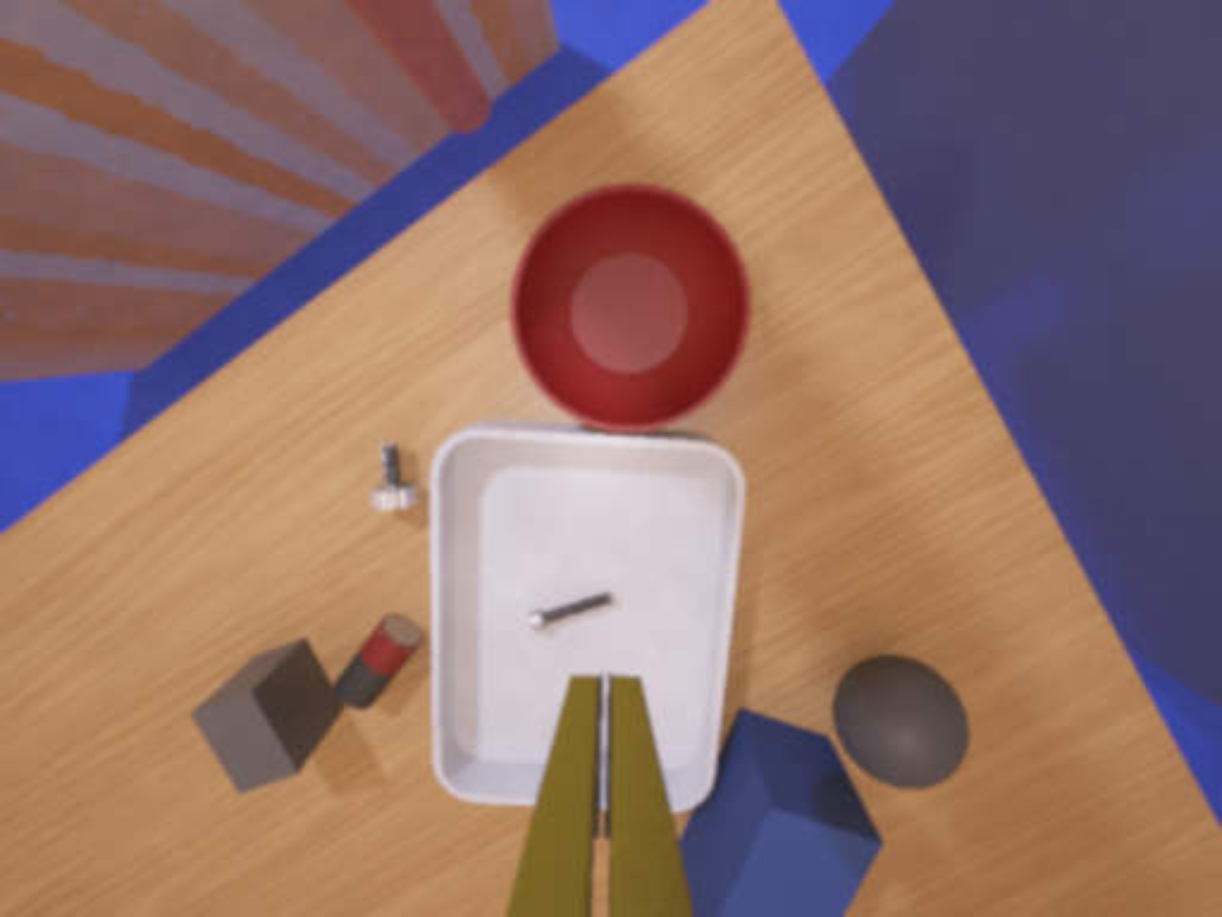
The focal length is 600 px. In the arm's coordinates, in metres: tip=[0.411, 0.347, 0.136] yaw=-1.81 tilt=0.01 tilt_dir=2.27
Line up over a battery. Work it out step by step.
Battery: at (378, 662)
Spot straight below the gripper: (612, 469)
Offset right in the image ≈ -0.126 m
Offset up in the image ≈ -0.106 m
Image right, in the arm's axes = (cos(yaw), sin(yaw)) = (cos(-1.81), sin(-1.81)) = (-0.237, -0.972)
Image up, in the arm's axes = (-sin(yaw), cos(yaw)) = (0.972, -0.237)
Move = offset right · image right + offset up · image up = -0.126 · (-0.237, -0.972) + (-0.106) · (0.972, -0.237) = (-0.073, 0.148) m
New position = tip + move = (0.411, 0.347) + (-0.073, 0.148) = (0.338, 0.495) m
Distance to move = √((-0.073)² + 0.148²) = 0.165 m
Lined up already (within 0.02 m)? 0.165 ≥ 0.02, so no
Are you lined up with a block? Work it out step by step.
Block: at (776, 827)
Spot straight below the gripper: (612, 469)
Offset right in the image ≈ 0.083 m
Offset up in the image ≈ -0.155 m
Image right, in the arm's axes = (cos(yaw), sin(yaw)) = (cos(-1.81), sin(-1.81)) = (-0.237, -0.972)
Image up, in the arm's axes = (-sin(yaw), cos(yaw)) = (0.972, -0.237)
Move = offset right · image right + offset up · image up = 0.083 · (-0.237, -0.972) + (-0.155) · (0.972, -0.237) = (-0.170, -0.044) m
New position = tip + move = (0.411, 0.347) + (-0.170, -0.044) = (0.241, 0.303) m
Distance to move = √((-0.170)² + (-0.044)²) = 0.176 m
Lined up (within 0.02 m)? 0.176 ≥ 0.02, so no
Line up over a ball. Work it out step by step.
Ball: at (900, 722)
Spot straight below the gripper: (612, 469)
Offset right in the image ≈ 0.144 m
Offset up in the image ≈ -0.110 m
Image right, in the arm's axes = (cos(yaw), sin(yaw)) = (cos(-1.81), sin(-1.81)) = (-0.237, -0.972)
Image up, in the arm's axes = (-sin(yaw), cos(yaw)) = (0.972, -0.237)
Move = offset right · image right + offset up · image up = 0.144 · (-0.237, -0.972) + (-0.110) · (0.972, -0.237) = (-0.141, -0.114) m
New position = tip + move = (0.411, 0.347) + (-0.141, -0.114) = (0.270, 0.233) m
Distance to move = √((-0.141)² + (-0.114)²) = 0.181 m
Lined up already (within 0.02 m)? 0.181 ≥ 0.02, so no
